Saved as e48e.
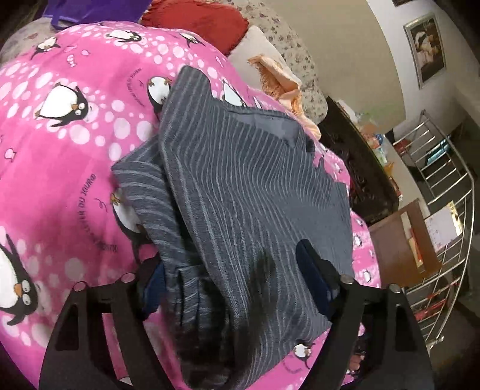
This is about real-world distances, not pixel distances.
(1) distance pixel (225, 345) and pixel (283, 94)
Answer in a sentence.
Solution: The estimated distance from pixel (283, 94) to pixel (225, 345) is 786 millimeters.
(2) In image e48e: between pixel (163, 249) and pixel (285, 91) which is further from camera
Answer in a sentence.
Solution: Given pixel (163, 249) and pixel (285, 91), the farther one from the lens is pixel (285, 91).
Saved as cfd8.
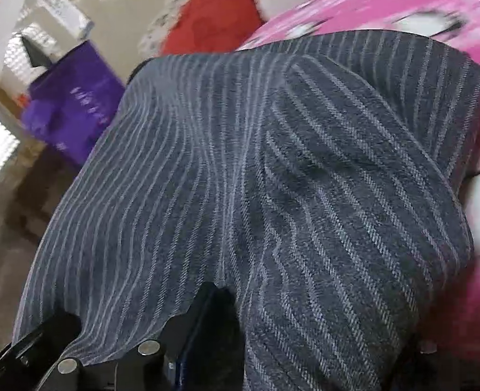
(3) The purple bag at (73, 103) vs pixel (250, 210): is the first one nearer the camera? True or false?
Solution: False.
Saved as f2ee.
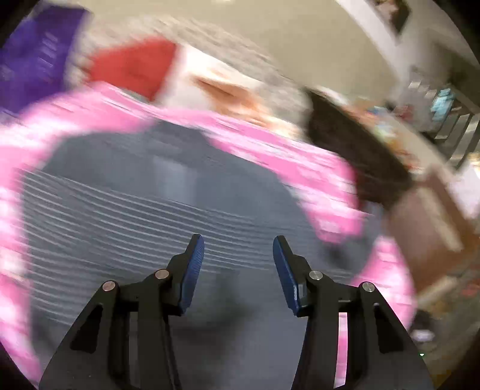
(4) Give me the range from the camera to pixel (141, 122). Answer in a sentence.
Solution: The distance from the camera to pixel (141, 122) is 285 millimeters.
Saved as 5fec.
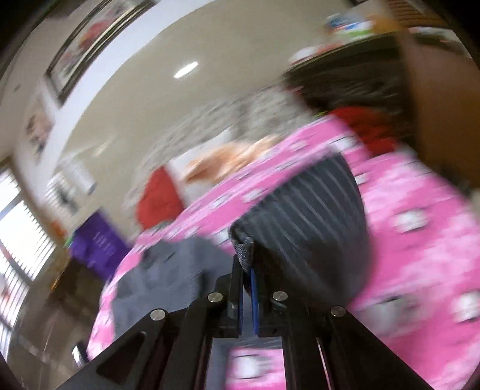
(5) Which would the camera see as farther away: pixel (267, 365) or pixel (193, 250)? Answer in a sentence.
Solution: Of pixel (267, 365) and pixel (193, 250), the one with the larger depth is pixel (193, 250).
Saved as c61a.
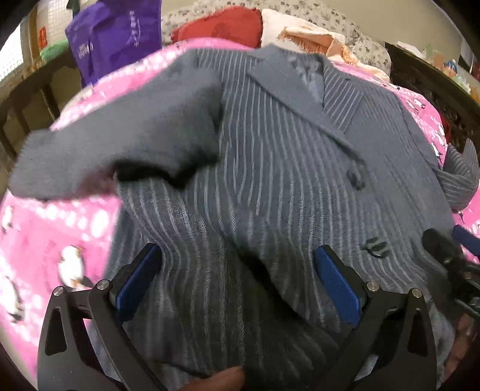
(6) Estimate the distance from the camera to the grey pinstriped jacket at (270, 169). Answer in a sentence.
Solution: The distance from the camera to the grey pinstriped jacket at (270, 169) is 146 millimeters.
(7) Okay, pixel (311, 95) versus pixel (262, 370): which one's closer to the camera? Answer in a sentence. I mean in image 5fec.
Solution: Comparing pixel (311, 95) and pixel (262, 370), the smaller distance from the camera belongs to pixel (262, 370).
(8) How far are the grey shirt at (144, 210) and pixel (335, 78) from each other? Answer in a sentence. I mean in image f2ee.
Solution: The distance from the grey shirt at (144, 210) to pixel (335, 78) is 1582 millimeters.
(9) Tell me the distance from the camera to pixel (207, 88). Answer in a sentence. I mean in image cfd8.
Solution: Along the camera's viewing axis, pixel (207, 88) is 156 millimeters out.
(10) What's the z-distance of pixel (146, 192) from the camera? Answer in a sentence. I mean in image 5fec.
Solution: Looking through the camera, pixel (146, 192) is about 989 millimeters away.
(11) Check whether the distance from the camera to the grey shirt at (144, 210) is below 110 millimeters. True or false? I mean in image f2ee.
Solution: False.
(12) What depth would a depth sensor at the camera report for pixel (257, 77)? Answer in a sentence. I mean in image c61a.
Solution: Seen from the camera, pixel (257, 77) lies at a depth of 206 millimeters.
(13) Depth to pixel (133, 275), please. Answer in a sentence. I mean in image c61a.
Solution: The image puts pixel (133, 275) at a depth of 72 millimeters.
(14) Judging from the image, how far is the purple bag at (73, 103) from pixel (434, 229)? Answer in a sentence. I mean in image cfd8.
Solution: As the crow flies, the purple bag at (73, 103) to pixel (434, 229) is 820 millimeters.
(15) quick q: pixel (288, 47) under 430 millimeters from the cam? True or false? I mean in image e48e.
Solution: False.
